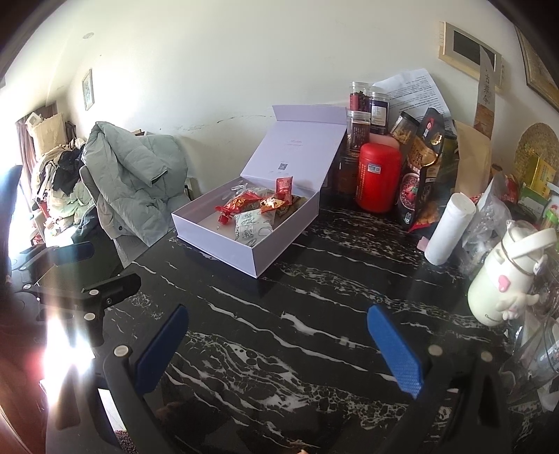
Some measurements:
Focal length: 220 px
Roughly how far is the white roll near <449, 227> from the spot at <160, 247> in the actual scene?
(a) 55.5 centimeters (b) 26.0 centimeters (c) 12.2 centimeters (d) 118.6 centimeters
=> a
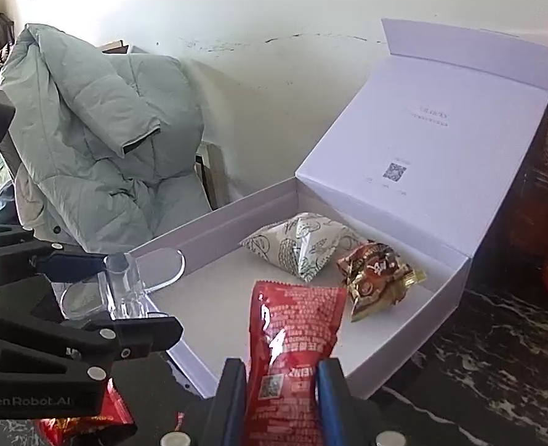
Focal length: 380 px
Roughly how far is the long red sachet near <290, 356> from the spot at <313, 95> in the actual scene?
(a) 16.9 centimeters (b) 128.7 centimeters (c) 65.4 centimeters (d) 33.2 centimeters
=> c
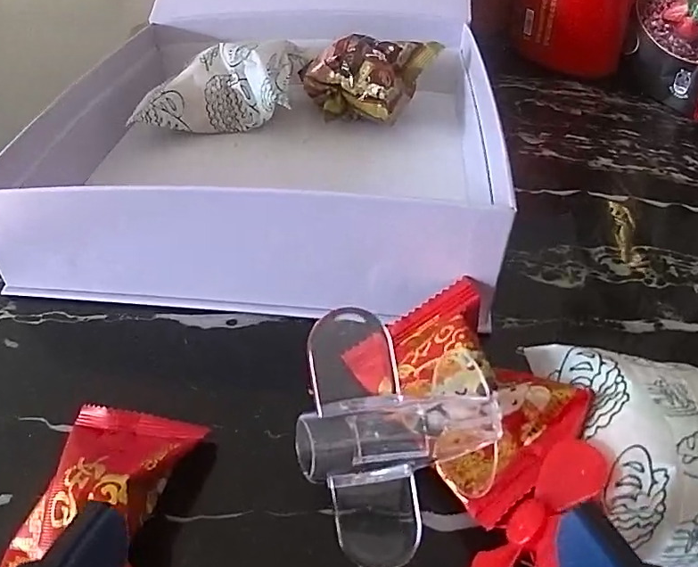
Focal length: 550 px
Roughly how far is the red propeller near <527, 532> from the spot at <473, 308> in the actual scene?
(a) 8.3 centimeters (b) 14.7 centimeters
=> a
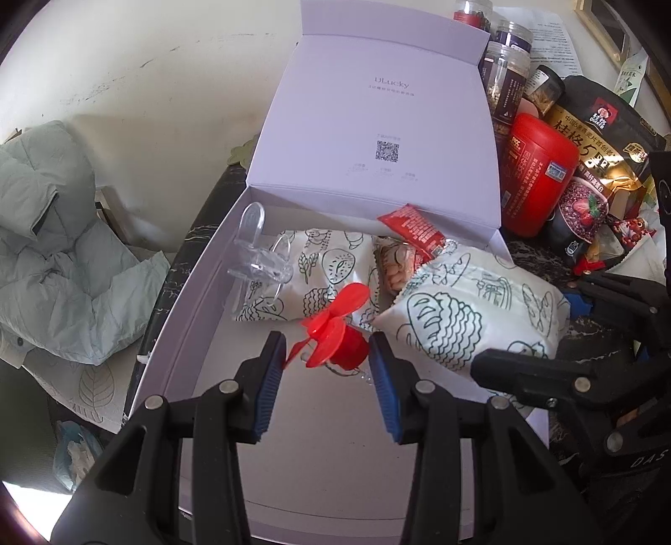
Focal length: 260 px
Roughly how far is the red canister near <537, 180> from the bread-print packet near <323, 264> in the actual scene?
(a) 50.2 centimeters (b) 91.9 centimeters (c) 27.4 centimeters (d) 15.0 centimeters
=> c
